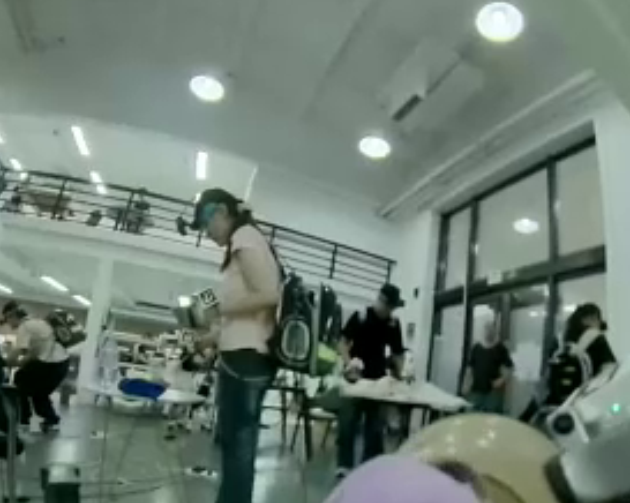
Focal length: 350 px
So how far is the spot at (165, 185) from the spot at (206, 68)? Give it in m. Roughly is fine.
Roughly 2.6 metres.

how far away is the spot at (430, 146) from the spot at (213, 494)
Give it in m. Roughly is fine.
Roughly 6.5 metres.

How far apart are the spot at (231, 88) and the spot at (298, 116) in real space, point to point? Give it in m. Roughly is fine.
Roughly 1.3 metres.

At what distance from the camera does the spot at (165, 185) appear? Give it in m. Roughly is fine.
Roughly 7.5 metres.

So how far away from us is the spot at (231, 88) in this picture? Give it in m. Roughly is fine.
Roughly 6.3 metres.

